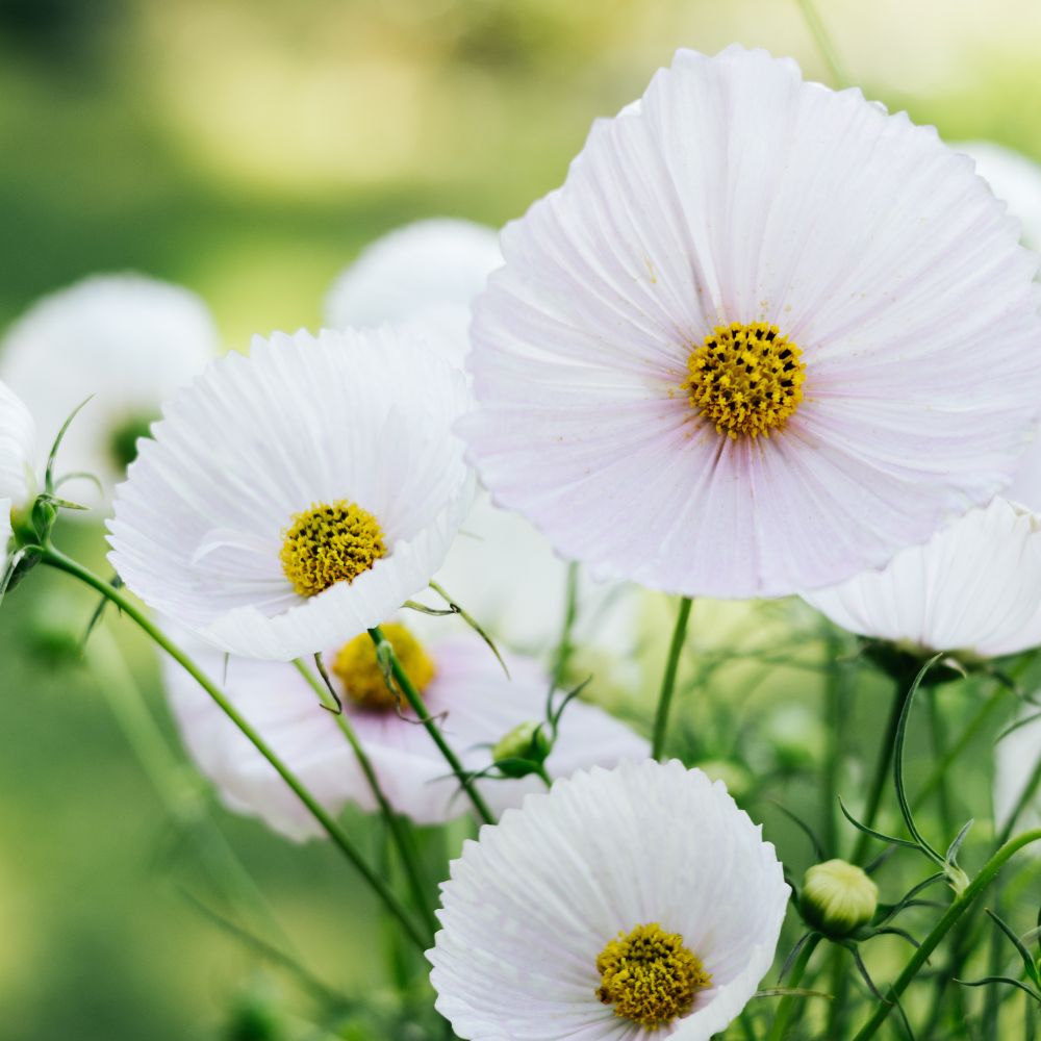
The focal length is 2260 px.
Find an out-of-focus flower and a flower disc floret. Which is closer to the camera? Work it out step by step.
Out-of-focus flower: at (383, 728), depth: about 34.3 cm
Flower disc floret: at (745, 379), depth: about 28.6 cm
Comparison: 28.6 < 34.3
Answer: flower disc floret
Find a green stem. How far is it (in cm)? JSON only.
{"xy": [246, 730], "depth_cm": 27.4}
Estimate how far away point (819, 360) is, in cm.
29.2
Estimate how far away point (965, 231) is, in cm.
27.5
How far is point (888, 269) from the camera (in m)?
0.28
